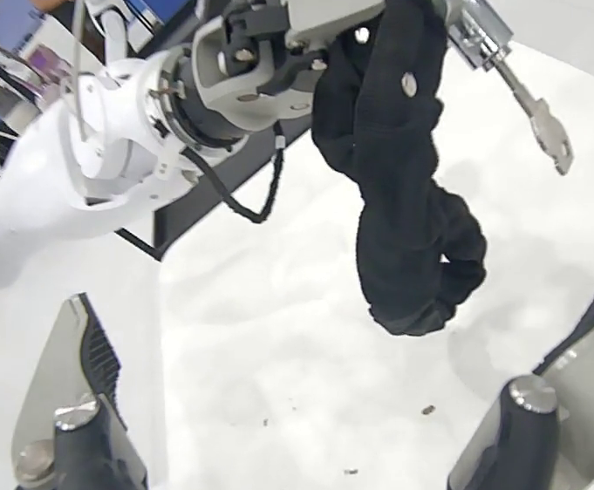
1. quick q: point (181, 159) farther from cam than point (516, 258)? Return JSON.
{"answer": false}
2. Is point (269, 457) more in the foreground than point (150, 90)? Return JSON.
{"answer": false}
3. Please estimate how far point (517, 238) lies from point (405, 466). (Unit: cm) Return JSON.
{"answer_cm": 21.6}
